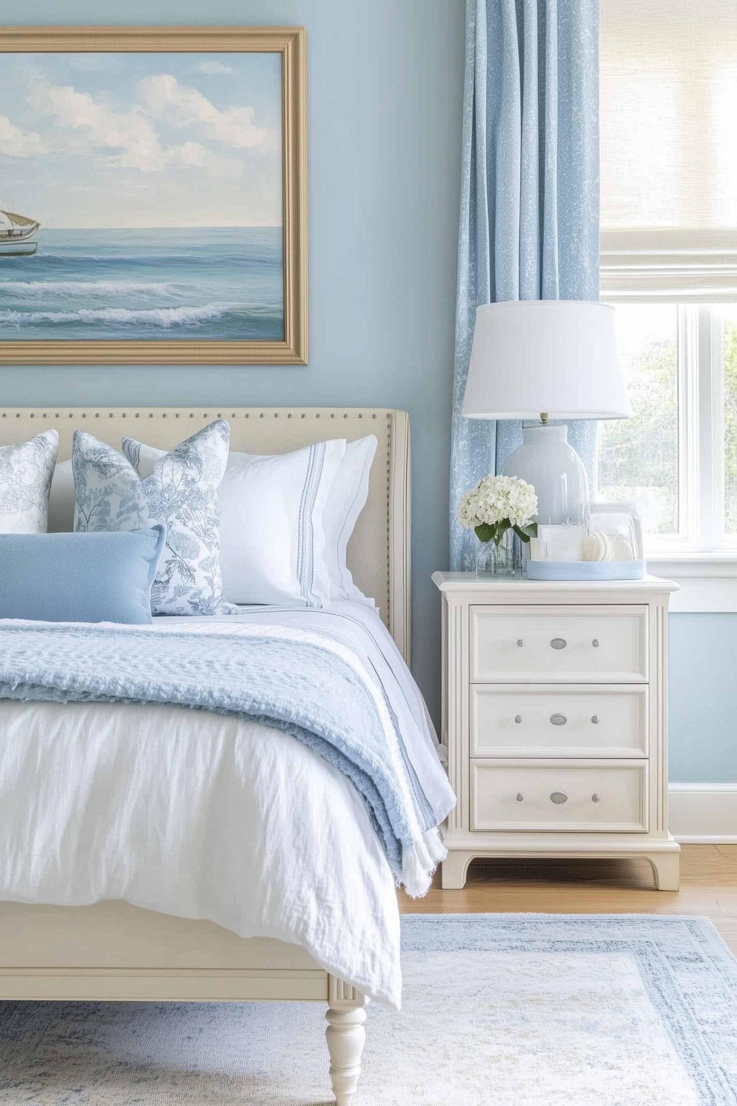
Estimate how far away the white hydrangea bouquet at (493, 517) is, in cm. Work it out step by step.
Edge pixels: (496, 475), (496, 570)
True span ~ 23.4 cm
Span in the image = 570 - 475 = 95 px
Focal length ~ 960 px
Depth = focal length * true span / span in the image = 960 * 23.4 / 95 = 236.5 cm
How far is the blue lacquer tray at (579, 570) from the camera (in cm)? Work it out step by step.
Edge pixels: (526, 570), (646, 570)
True span ~ 29.2 cm
Span in the image = 646 - 526 = 120 px
Depth = focal length * true span / span in the image = 960 * 29.2 / 120 = 233.6 cm
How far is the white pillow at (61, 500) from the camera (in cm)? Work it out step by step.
Edge pixels: (62, 461), (60, 532)
True span ~ 18.5 cm
Span in the image = sqrt((62 - 60)**2 + (532 - 461)**2) = 71 px
Depth = focal length * true span / span in the image = 960 * 18.5 / 71 = 250.1 cm
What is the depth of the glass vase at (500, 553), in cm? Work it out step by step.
Edge pixels: (476, 554), (522, 554)
True span ~ 12.3 cm
Span in the image = 522 - 476 = 46 px
Depth = focal length * true span / span in the image = 960 * 12.3 / 46 = 256.7 cm
